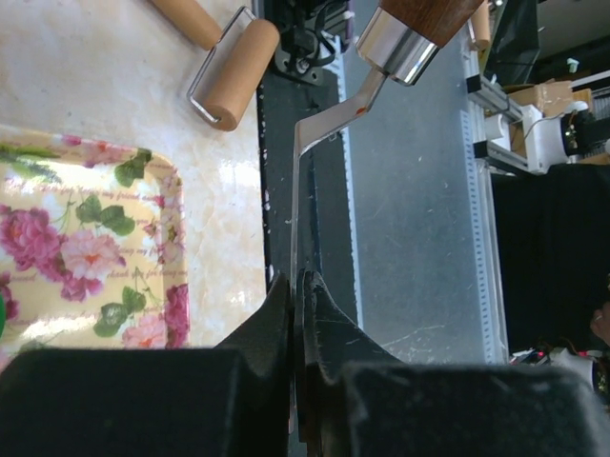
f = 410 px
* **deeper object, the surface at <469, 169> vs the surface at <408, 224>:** the surface at <469, 169>
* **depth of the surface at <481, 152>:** 0.75 metres
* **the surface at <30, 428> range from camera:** 0.03 metres
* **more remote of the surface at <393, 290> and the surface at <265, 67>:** the surface at <393, 290>
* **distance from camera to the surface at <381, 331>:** 0.47 metres
